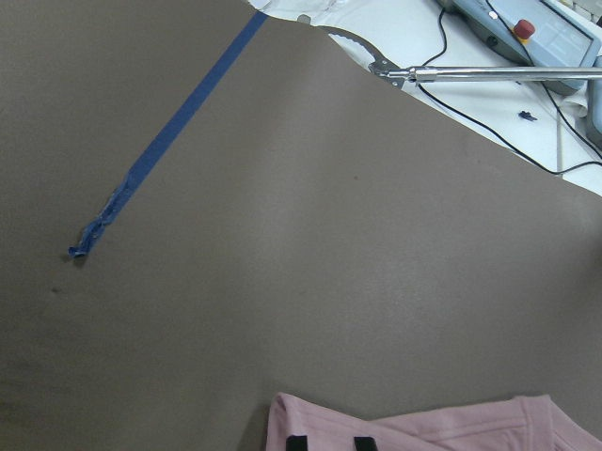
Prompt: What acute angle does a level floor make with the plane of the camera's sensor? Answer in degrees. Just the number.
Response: 36

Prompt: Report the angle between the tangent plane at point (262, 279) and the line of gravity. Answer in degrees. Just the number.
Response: 90

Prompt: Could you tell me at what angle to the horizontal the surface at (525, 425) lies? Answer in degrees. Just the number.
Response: 1

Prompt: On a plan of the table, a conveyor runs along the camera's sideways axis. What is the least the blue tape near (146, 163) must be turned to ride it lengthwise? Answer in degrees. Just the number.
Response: 70

